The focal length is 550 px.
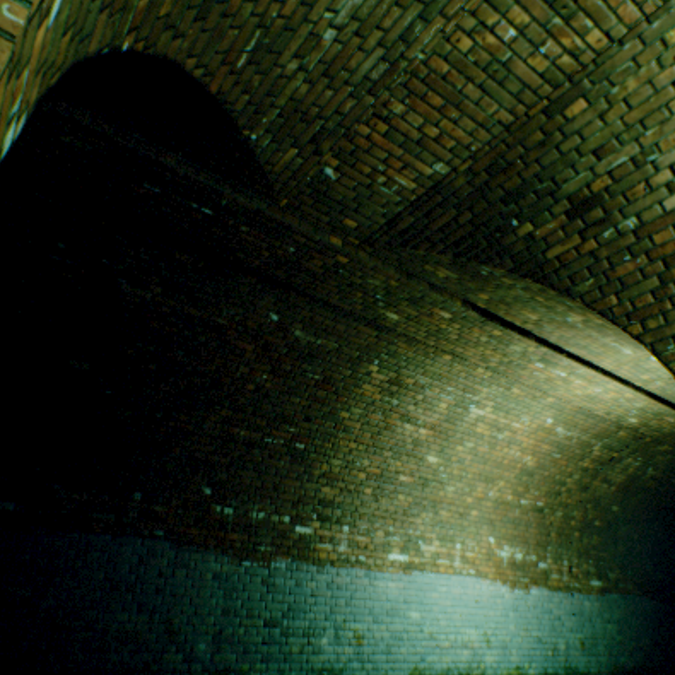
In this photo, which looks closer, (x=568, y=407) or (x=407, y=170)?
(x=407, y=170)

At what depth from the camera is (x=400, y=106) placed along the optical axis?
3867 mm

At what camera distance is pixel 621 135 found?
12.6ft

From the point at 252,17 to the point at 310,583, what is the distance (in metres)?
5.90

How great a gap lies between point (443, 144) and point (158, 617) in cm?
515

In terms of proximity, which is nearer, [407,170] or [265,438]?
[407,170]

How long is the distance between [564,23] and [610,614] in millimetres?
10391

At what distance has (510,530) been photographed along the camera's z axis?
353 inches

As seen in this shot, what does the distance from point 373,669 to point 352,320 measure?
444 centimetres

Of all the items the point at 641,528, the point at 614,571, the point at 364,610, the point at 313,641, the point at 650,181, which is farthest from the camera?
the point at 641,528

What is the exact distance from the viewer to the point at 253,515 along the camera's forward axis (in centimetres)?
635

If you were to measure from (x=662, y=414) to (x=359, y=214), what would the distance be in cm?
629

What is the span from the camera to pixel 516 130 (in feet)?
13.1

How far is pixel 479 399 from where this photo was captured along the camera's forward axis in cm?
781

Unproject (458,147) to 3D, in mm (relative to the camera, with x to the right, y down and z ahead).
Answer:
(869, -1336, 4159)

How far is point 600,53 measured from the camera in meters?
3.53

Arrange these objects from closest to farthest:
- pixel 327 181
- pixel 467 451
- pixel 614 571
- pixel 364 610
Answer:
pixel 327 181, pixel 364 610, pixel 467 451, pixel 614 571

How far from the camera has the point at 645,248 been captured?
13.6 feet

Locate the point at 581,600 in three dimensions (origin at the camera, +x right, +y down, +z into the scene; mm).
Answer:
(4426, 4802, 9594)

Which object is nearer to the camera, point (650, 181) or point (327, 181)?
point (650, 181)

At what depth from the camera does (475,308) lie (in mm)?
5974

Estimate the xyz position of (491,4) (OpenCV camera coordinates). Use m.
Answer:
(0.84, -1.81, 3.28)

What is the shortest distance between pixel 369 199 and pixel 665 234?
2166 mm
